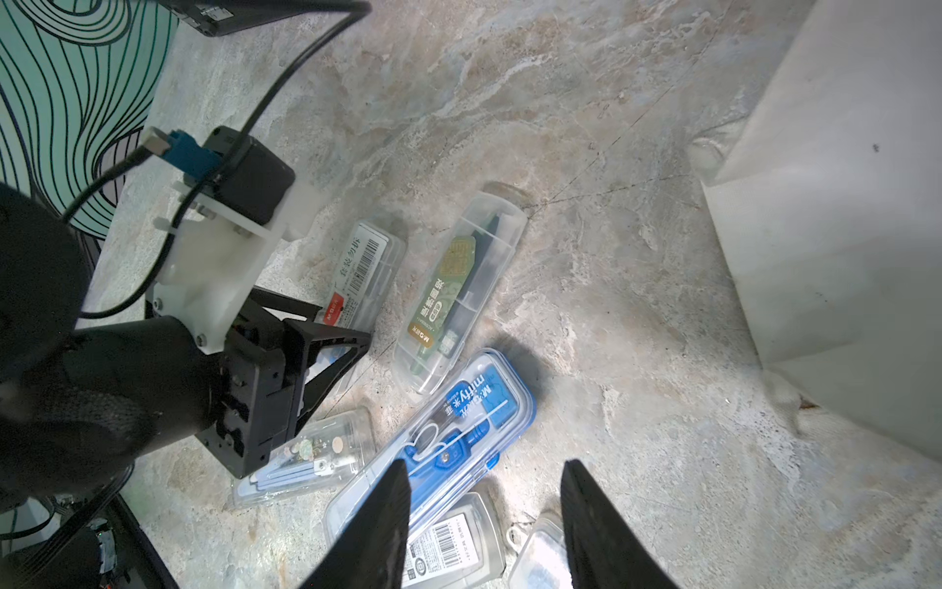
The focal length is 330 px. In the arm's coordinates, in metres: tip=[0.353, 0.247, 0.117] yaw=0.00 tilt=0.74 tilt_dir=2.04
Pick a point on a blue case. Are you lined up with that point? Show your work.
Blue case: at (476, 415)
Where the gripper would land, going straight down: (550, 416)
Gap right in the image ≈ -0.039 m
Gap up in the image ≈ 0.001 m
Image right, in the arm's axes = (cos(yaw), sin(yaw)) = (cos(0.00), sin(0.00)) = (1.000, 0.000)
Image up, in the arm's axes = (-sin(yaw), cos(yaw)) = (0.000, 1.000)
Move = gap right × image right + gap up × image up = -0.039 × (1.000, 0.000) + 0.001 × (0.000, 1.000) = (-0.039, 0.001) m
New position = tip + move = (0.353, 0.247) + (-0.039, 0.001) = (0.314, 0.248) m
Distance to move = √((-0.039)² + 0.001²) = 0.039 m
Lined up (within 0.02 m)? 0.039 ≥ 0.02, so no
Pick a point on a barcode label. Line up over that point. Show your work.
Barcode label: at (439, 553)
Where the gripper would land, going straight down: (550, 416)
Gap right in the image ≈ -0.063 m
Gap up in the image ≈ -0.073 m
Image right, in the arm's axes = (cos(yaw), sin(yaw)) = (cos(0.00), sin(0.00)) = (1.000, 0.000)
Image up, in the arm's axes = (-sin(yaw), cos(yaw)) = (0.000, 1.000)
Move = gap right × image right + gap up × image up = -0.063 × (1.000, 0.000) + (-0.073) × (0.000, 1.000) = (-0.063, -0.073) m
New position = tip + move = (0.353, 0.247) + (-0.063, -0.073) = (0.290, 0.174) m
Distance to move = √((-0.063)² + (-0.073)²) = 0.096 m
Lined up to begin with (within 0.02 m)? 0.096 ≥ 0.02, so no
